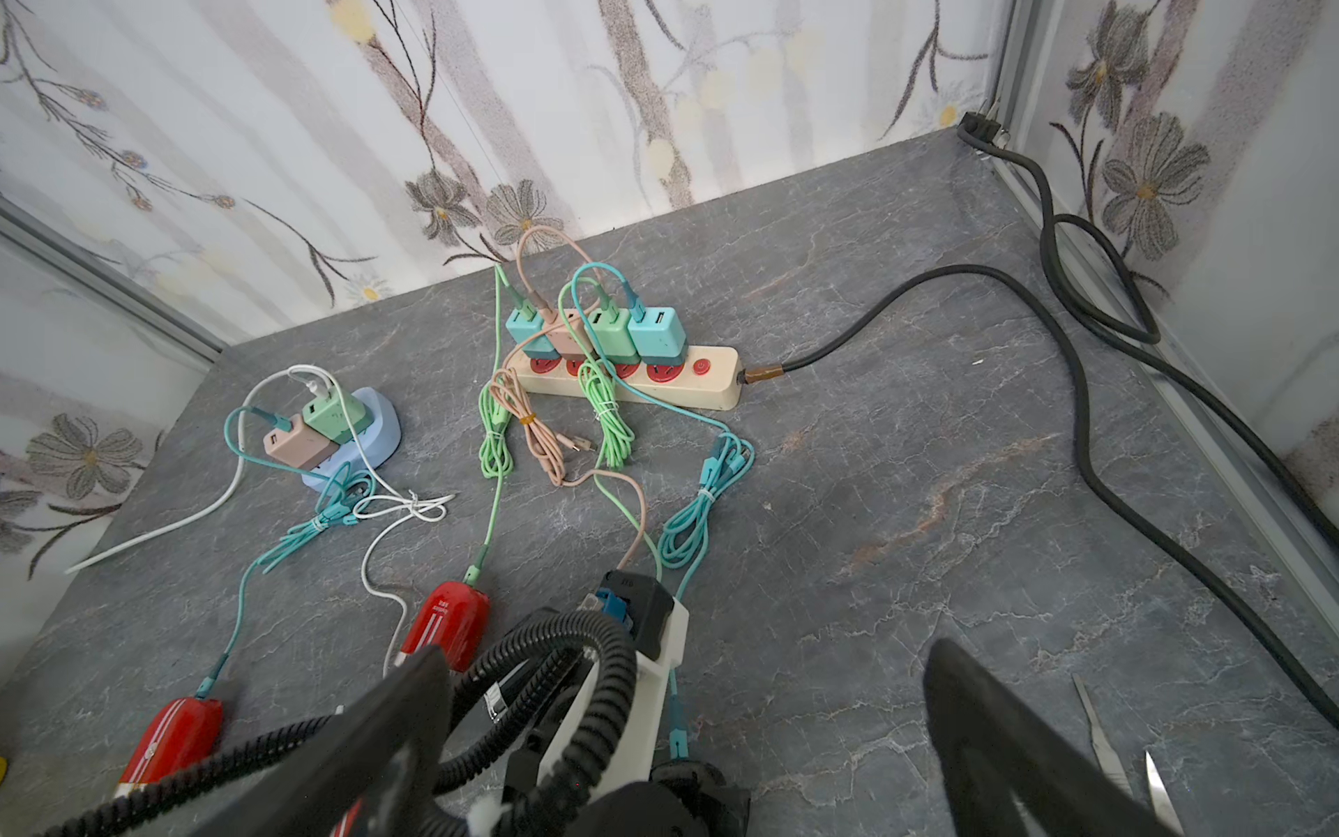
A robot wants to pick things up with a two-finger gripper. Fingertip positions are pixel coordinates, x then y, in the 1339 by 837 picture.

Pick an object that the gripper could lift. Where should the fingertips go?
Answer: [[686, 491], [726, 511]]

